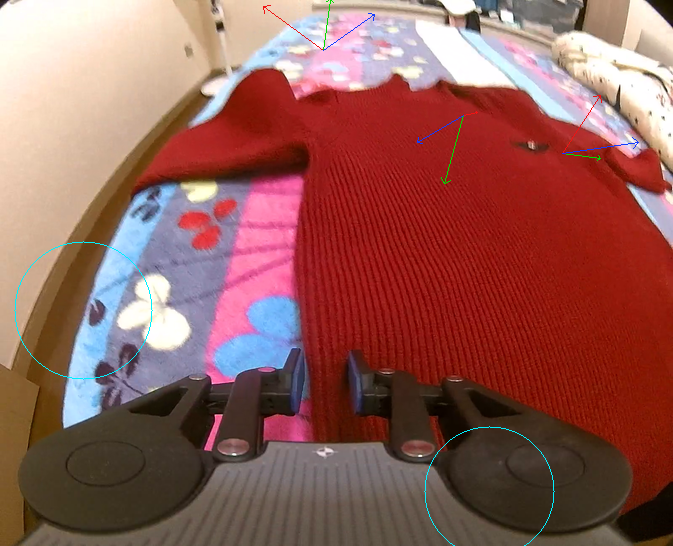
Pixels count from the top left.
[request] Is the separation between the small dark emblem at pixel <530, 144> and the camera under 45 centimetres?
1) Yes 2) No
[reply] 1)
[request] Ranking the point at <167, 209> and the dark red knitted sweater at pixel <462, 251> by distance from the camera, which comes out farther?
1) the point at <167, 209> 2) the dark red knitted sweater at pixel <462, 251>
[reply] 1)
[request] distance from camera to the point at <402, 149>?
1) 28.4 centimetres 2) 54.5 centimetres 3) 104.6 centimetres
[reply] 1)
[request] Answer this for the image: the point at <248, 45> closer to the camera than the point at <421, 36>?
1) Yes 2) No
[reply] 2)
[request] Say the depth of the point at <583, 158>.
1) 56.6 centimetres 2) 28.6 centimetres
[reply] 2)
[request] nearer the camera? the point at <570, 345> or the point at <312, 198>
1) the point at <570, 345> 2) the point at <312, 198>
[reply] 1)
